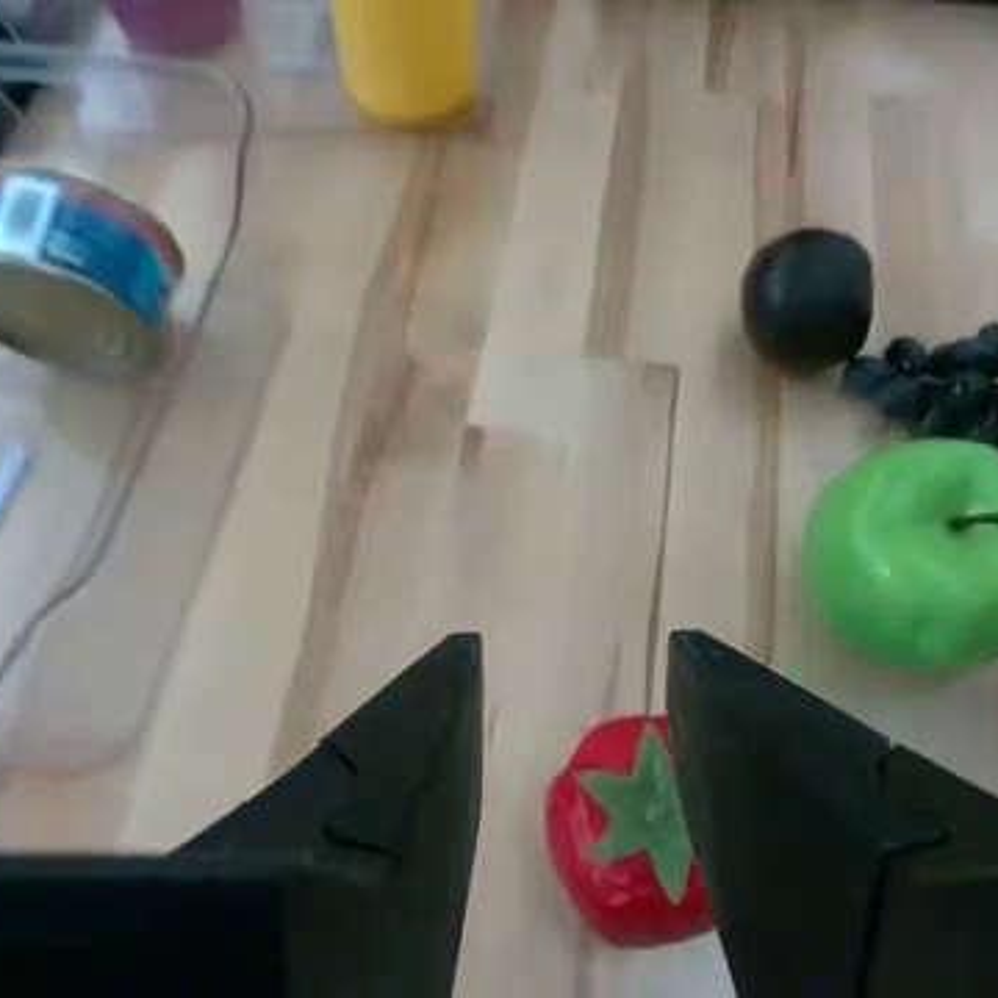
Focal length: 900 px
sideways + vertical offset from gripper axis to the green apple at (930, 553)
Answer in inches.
right: 4.9in, down: 2.1in
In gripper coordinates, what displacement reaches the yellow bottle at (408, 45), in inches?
left: 2.1in, up: 4.6in, forward: 14.9in
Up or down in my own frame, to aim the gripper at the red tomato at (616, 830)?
down
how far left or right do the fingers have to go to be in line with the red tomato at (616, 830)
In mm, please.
right: 22mm
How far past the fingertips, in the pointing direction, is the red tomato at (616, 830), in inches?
4.2in
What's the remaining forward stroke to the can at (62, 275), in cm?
23.9cm
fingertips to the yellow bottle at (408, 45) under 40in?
yes
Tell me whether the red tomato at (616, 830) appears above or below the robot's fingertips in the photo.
below
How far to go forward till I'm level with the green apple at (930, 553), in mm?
161mm
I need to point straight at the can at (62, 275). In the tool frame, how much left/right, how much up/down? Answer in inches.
left: 6.7in, up: 0.9in
